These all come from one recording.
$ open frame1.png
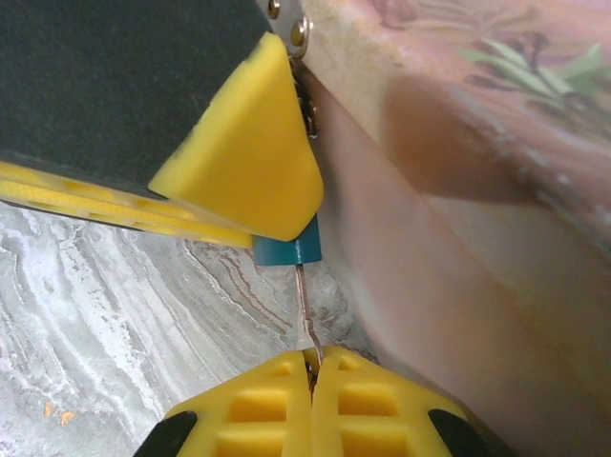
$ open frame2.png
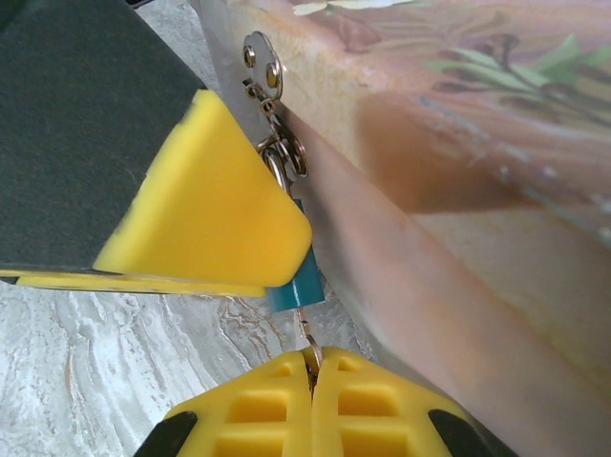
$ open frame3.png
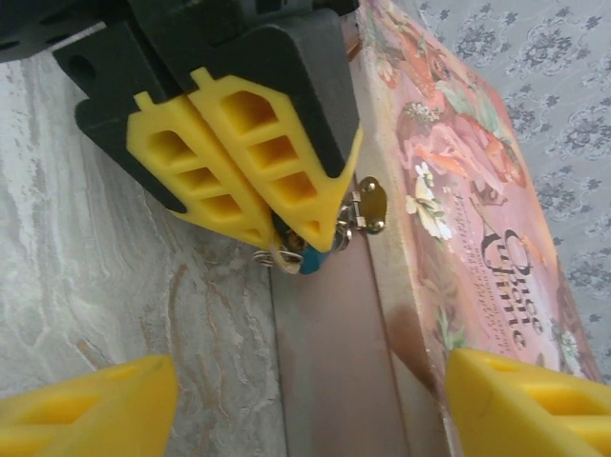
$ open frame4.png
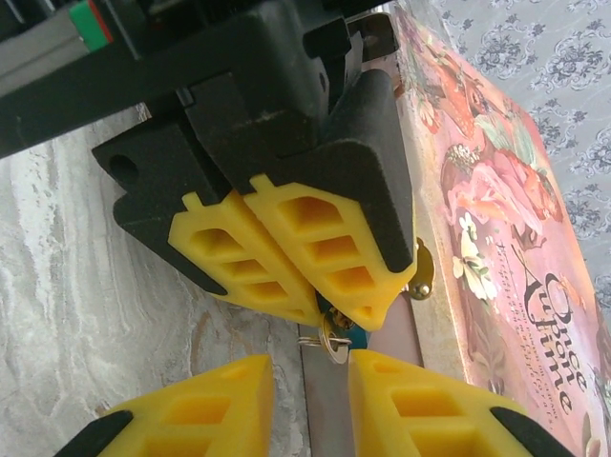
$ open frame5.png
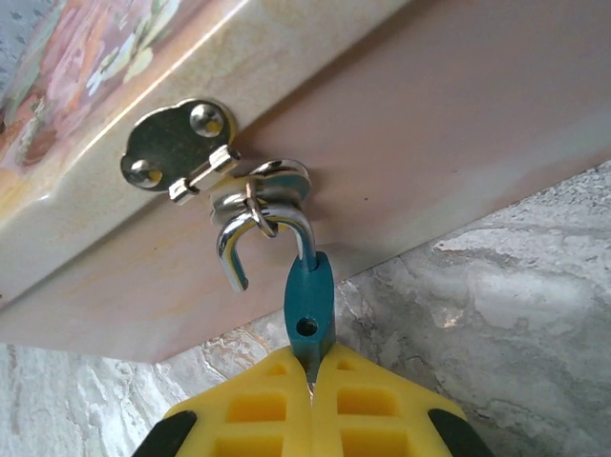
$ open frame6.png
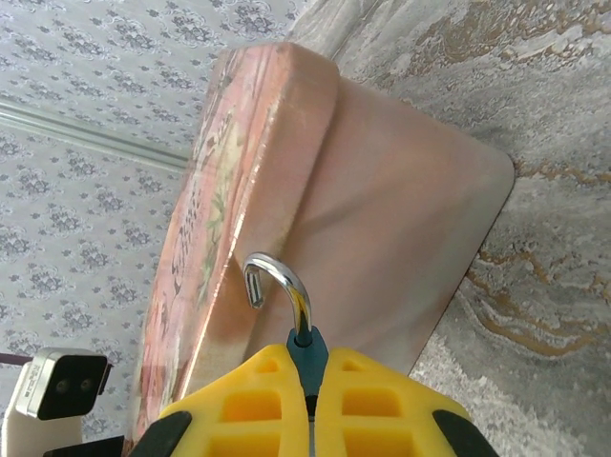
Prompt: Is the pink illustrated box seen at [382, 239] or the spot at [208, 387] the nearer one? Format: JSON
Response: {"result": "spot at [208, 387]"}

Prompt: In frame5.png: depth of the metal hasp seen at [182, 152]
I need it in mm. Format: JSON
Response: {"result_mm": 62}

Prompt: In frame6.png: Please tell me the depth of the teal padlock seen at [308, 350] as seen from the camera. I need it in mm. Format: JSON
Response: {"result_mm": 88}

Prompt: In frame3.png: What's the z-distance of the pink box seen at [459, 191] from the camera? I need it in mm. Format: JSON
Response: {"result_mm": 179}

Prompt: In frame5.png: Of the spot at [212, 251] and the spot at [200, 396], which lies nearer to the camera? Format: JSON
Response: {"result": "spot at [200, 396]"}

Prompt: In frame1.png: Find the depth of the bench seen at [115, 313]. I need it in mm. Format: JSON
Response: {"result_mm": 148}

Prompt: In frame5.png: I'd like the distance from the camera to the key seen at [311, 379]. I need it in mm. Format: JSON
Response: {"result_mm": 75}

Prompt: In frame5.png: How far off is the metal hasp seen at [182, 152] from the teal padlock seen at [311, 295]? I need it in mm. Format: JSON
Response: {"result_mm": 44}

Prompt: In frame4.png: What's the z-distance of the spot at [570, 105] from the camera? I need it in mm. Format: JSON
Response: {"result_mm": 447}

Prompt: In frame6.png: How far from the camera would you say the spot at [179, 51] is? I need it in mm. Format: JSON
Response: {"result_mm": 520}

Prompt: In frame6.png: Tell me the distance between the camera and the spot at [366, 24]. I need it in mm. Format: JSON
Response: {"result_mm": 250}

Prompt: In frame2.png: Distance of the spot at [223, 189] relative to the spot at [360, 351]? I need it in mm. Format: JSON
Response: {"result_mm": 119}

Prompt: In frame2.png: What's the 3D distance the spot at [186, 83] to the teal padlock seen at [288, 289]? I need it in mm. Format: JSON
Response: {"result_mm": 46}

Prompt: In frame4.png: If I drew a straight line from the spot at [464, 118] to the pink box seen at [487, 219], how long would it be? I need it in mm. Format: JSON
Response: {"result_mm": 54}

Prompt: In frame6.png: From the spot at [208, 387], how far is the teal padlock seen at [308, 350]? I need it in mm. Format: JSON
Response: {"result_mm": 25}

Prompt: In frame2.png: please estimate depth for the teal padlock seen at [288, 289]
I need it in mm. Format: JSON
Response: {"result_mm": 84}

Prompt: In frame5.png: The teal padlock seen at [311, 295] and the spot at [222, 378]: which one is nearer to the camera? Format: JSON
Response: {"result": "teal padlock seen at [311, 295]"}

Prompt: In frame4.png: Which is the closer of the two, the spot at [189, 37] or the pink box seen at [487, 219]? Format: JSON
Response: {"result": "spot at [189, 37]"}

